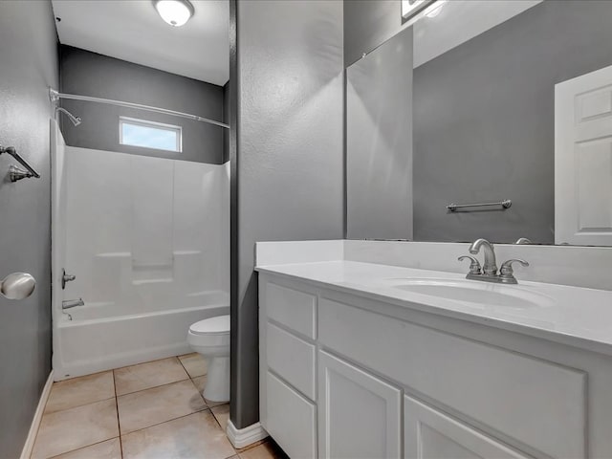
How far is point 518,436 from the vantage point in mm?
588

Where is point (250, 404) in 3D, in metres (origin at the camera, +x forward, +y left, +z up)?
(1.52, 0.27, -0.84)

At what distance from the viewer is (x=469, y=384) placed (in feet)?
2.18

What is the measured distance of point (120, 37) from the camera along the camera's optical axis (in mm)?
2719

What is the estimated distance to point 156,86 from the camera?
3.24m

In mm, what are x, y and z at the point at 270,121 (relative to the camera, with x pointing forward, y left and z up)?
(1563, 178, 534)

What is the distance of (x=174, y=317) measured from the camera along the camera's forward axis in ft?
8.43

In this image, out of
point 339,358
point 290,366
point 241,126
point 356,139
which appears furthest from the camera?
point 356,139

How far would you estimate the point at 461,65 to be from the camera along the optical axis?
133 cm

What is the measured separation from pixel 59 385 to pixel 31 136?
62.7 inches

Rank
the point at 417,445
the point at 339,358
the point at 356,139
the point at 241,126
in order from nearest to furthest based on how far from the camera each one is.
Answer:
the point at 417,445 → the point at 339,358 → the point at 241,126 → the point at 356,139

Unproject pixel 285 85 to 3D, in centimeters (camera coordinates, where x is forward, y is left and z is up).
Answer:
(162, 11, 74)

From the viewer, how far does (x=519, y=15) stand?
1151 mm

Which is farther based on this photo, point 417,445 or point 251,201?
point 251,201

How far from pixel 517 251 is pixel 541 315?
553 mm

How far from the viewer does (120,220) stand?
2.81 m

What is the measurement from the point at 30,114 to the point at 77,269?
153 cm

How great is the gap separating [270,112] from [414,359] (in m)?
1.28

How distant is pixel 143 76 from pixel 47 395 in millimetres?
2847

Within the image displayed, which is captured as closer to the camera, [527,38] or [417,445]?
[417,445]

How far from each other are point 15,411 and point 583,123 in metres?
2.30

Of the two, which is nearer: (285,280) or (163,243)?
(285,280)

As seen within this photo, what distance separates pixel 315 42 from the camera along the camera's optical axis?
1746 millimetres
